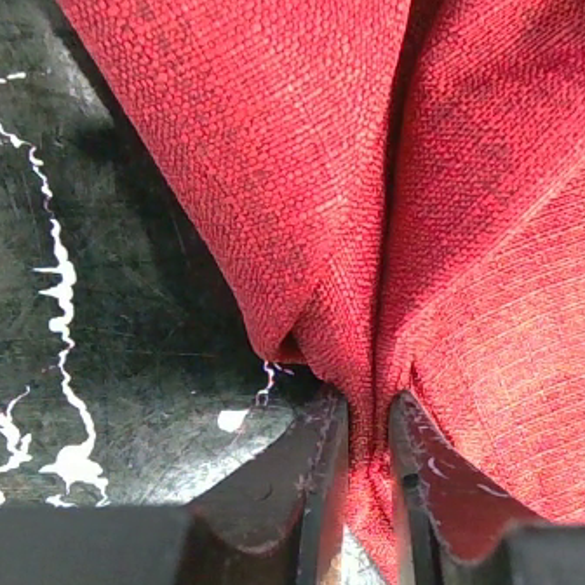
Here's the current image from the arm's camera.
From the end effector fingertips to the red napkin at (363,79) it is 7 cm.
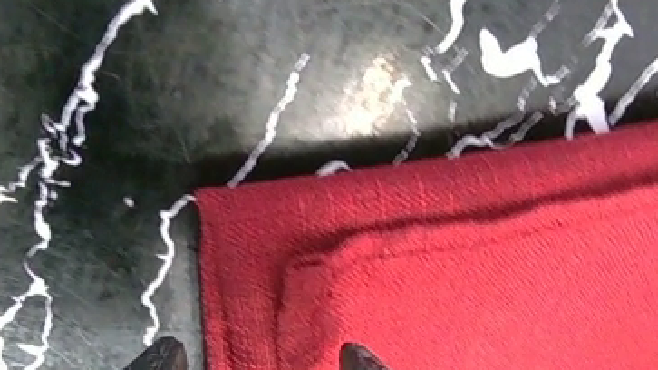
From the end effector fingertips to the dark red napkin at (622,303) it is 11 cm.
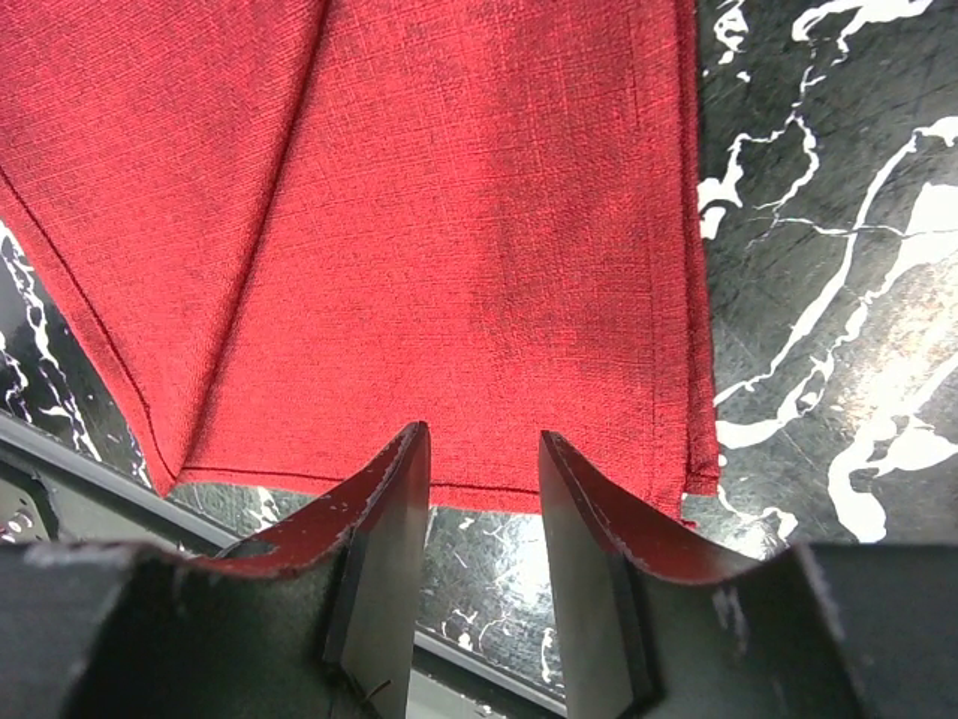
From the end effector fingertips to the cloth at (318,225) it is 8 cm.
